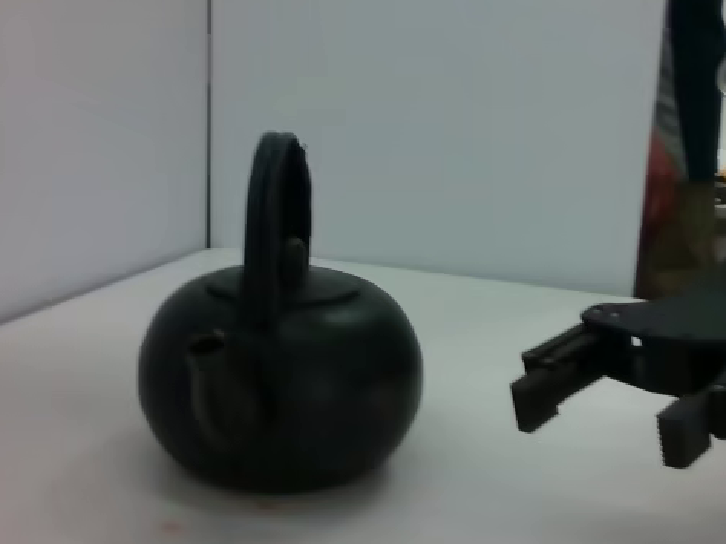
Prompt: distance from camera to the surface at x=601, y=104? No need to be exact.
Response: The surface at x=601, y=104 sits about 30 inches away.

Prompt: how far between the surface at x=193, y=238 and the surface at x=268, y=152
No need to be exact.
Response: Somewhere around 20 inches.

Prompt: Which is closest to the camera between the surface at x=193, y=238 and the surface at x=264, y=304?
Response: It looks like the surface at x=264, y=304 is nearer.

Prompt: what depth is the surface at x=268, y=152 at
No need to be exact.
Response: I'd say 16 inches.

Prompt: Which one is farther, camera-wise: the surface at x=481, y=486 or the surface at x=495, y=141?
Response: Probably the surface at x=495, y=141.

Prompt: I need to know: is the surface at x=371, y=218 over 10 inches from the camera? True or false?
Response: True.

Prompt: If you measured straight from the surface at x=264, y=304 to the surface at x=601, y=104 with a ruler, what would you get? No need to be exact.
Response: Around 19 inches, point to point.

